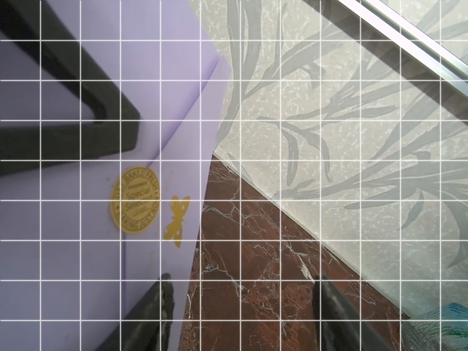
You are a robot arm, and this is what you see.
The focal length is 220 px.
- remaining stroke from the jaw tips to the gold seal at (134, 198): 1.0 cm
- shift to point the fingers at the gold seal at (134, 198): 4.4 cm left and 3.4 cm up
